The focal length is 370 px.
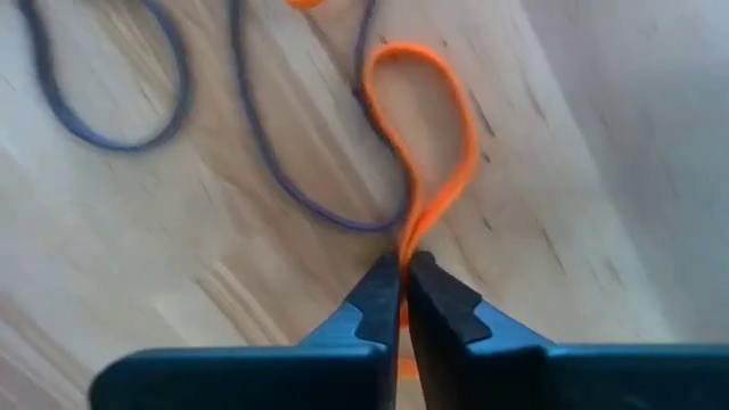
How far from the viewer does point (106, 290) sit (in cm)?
11.2

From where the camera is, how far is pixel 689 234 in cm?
10.7

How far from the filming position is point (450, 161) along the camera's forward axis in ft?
0.330

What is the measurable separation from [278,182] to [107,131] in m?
0.047

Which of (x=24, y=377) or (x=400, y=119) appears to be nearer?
(x=400, y=119)

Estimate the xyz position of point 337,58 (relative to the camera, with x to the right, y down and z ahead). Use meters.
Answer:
(-0.009, -0.037, 0.092)

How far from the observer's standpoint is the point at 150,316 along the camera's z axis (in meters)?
0.115

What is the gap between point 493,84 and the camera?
0.095 m

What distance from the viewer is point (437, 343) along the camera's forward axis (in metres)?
0.072

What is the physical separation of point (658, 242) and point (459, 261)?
2.32 inches

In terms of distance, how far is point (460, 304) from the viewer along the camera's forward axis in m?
0.072

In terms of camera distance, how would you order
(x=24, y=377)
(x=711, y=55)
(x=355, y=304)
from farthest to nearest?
(x=24, y=377)
(x=711, y=55)
(x=355, y=304)

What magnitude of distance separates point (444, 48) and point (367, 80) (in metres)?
0.021

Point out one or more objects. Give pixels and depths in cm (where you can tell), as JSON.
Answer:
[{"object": "wooden table", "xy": [591, 171], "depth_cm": 10.2}, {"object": "orange rubber band", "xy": [440, 125]}, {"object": "dark band", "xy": [279, 174]}]

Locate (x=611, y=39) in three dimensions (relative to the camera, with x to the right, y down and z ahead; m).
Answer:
(0.059, -0.041, 0.091)

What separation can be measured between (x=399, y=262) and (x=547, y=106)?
5.6 cm

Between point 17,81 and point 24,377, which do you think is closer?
point 17,81

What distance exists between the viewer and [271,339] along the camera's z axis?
0.118 m
